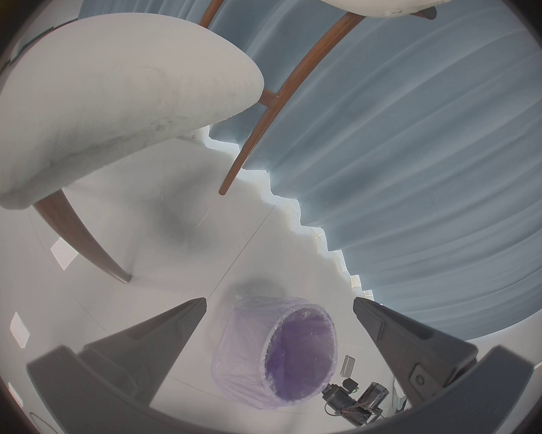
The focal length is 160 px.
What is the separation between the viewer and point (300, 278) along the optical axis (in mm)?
649

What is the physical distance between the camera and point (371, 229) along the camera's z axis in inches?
24.01

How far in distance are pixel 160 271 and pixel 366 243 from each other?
34.86 inches

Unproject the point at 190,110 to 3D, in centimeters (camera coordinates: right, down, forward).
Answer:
(-6.2, -8.1, 10.0)

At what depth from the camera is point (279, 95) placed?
11.01 inches

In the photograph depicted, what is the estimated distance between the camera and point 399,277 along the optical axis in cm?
67.3

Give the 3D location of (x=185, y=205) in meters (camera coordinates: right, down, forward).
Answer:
(-0.283, -0.039, 0.491)

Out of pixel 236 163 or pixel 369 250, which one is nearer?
pixel 236 163

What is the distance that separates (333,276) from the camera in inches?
30.58

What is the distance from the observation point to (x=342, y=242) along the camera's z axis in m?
0.72

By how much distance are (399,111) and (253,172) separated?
611 millimetres

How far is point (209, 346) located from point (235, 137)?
77.8cm

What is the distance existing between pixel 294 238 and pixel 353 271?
41.5cm

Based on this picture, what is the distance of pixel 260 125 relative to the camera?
0.34m

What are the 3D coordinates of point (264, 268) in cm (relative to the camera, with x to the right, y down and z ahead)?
(-2.6, 18.9, 57.1)

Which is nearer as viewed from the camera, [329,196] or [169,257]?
[169,257]

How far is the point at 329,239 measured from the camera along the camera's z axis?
2.577ft

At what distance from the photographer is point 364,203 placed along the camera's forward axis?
57.9 centimetres

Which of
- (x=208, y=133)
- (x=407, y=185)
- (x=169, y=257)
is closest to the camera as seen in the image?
(x=169, y=257)

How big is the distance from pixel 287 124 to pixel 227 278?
0.55 metres

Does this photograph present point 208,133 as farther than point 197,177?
Yes

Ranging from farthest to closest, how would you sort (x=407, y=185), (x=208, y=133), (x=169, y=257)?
1. (x=208, y=133)
2. (x=407, y=185)
3. (x=169, y=257)

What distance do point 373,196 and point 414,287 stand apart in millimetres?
705
